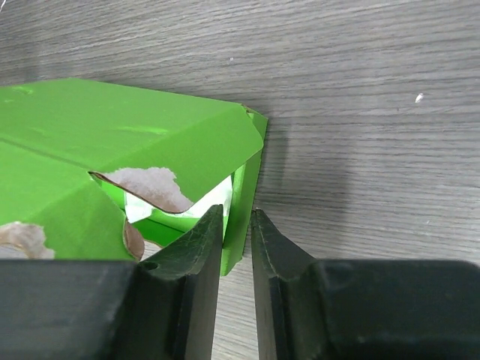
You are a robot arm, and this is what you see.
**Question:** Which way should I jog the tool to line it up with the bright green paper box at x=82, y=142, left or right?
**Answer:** Pretty sure it's left.

